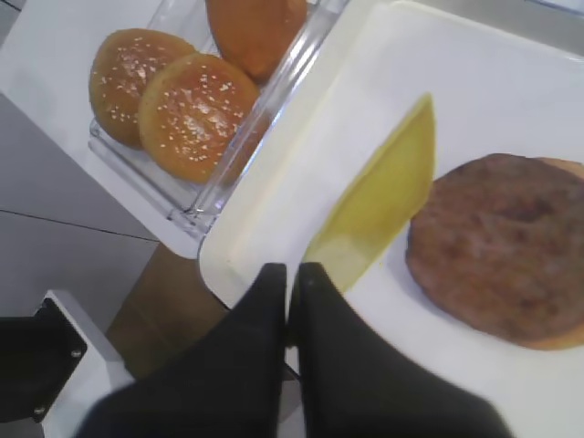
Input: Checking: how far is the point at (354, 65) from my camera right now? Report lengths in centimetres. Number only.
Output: 31.6
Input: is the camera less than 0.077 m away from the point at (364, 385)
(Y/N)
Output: Y.
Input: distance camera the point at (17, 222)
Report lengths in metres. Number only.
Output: 1.085
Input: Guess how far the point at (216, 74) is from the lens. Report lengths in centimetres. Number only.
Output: 31.4
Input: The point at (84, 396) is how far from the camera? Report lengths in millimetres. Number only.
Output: 379
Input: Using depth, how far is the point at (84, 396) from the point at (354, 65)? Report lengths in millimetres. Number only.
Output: 346
